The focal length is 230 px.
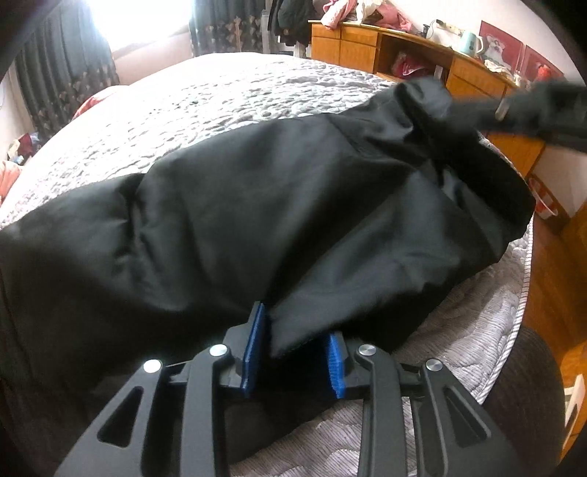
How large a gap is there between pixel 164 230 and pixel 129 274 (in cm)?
3.2

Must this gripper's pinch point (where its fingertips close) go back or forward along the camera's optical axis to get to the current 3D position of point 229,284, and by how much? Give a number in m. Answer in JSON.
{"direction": "back", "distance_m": 0.023}

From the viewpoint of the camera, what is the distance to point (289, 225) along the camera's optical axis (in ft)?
0.370

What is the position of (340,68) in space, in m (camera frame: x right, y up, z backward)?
(0.130, 0.495, -0.459)

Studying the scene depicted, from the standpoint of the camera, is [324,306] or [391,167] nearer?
[324,306]

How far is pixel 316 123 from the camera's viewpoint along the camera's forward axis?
0.484ft

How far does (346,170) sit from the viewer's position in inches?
4.73

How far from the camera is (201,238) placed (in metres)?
0.115

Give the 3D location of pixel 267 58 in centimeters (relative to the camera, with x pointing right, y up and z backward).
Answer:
(-9.0, 67.6, -58.1)

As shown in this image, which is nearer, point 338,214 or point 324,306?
point 324,306

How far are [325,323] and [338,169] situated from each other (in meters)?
0.083

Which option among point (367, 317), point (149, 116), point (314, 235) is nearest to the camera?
point (367, 317)

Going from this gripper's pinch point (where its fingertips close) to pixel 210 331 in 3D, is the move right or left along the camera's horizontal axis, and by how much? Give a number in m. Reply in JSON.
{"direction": "left", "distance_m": 0.041}

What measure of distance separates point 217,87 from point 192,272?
0.455 metres

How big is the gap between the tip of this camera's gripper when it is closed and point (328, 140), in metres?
0.110

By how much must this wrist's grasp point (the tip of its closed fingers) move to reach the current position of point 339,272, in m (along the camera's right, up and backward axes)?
(0.022, 0.024, 0.026)

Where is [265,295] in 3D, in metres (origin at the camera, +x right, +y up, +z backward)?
(-0.013, -0.022, -0.107)

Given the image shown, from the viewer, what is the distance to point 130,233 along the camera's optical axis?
0.113 metres

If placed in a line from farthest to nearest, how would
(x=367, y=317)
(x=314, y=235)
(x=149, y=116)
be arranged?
(x=149, y=116) → (x=314, y=235) → (x=367, y=317)

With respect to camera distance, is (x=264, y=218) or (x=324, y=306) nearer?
(x=324, y=306)

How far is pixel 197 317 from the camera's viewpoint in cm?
9.9

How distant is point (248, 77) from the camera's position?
401 mm

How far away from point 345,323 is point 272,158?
0.340 ft

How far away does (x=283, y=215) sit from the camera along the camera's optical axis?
11.6cm

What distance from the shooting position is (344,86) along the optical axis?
0.350 metres

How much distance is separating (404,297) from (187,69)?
1.026 meters

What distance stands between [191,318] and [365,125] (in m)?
0.181
